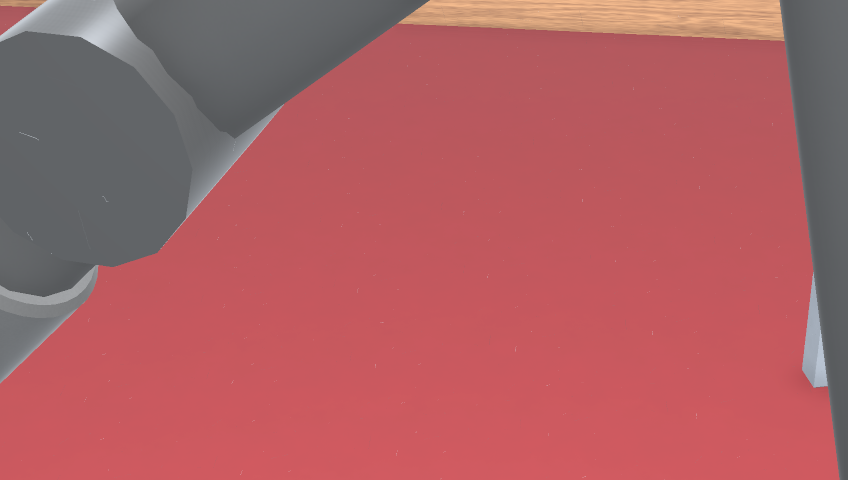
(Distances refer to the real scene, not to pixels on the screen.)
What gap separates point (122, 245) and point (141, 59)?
2.33 inches

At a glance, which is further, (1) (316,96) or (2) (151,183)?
(1) (316,96)

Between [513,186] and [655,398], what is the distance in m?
0.64

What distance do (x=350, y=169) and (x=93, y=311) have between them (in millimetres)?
578

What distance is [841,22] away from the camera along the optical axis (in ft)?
1.19

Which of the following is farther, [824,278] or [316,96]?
[316,96]

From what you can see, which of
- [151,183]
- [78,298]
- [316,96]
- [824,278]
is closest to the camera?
[824,278]

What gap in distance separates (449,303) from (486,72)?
2.768 ft

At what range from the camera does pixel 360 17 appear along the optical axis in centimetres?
41.2

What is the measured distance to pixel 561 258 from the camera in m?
2.46

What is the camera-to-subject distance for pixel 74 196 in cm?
45.0

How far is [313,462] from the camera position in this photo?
2034 mm

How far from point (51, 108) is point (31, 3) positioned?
3.14m

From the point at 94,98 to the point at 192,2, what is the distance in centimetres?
4.0

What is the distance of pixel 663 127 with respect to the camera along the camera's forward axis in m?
2.85

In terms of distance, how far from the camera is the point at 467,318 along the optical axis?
7.607 feet

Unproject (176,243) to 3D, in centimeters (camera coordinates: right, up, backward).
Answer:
(-40.3, -0.6, -253.4)

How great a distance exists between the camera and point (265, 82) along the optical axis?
432mm

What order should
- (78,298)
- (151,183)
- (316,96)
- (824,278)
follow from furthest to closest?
(316,96) → (78,298) → (151,183) → (824,278)

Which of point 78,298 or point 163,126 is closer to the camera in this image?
point 163,126

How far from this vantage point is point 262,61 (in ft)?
1.39

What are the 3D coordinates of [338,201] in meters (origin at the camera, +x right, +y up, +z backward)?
(-0.145, 0.065, -2.640)

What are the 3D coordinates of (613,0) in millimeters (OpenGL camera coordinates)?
(389, 491, -3193)
